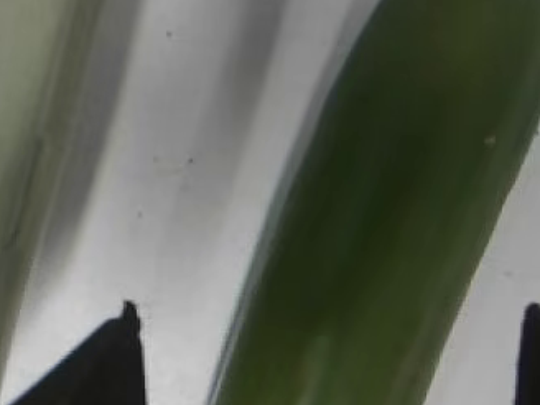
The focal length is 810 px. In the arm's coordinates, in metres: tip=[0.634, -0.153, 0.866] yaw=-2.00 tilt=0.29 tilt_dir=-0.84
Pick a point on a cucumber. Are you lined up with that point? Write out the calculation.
Cucumber: at (387, 264)
Where the gripper would land: (314, 318)
Offset right in the picture ≈ 0.014 m
Offset up in the picture ≈ 0.010 m
Picture right, in the arm's axes = (cos(yaw), sin(yaw)) = (cos(-2.00), sin(-2.00)) = (-0.416, -0.909)
Picture up, in the arm's axes = (-sin(yaw), cos(yaw)) = (0.909, -0.416)
Move = offset right · picture right + offset up · picture up = 0.014 · (-0.416, -0.909) + 0.010 · (0.909, -0.416) = (0.003, -0.017) m
Target = tip + move = (0.634, -0.153) + (0.003, -0.017) = (0.637, -0.170) m
Distance to move = √(0.003² + (-0.017)²) = 0.017 m
Lined up (within 0.02 m)? 0.017 < 0.02, so yes
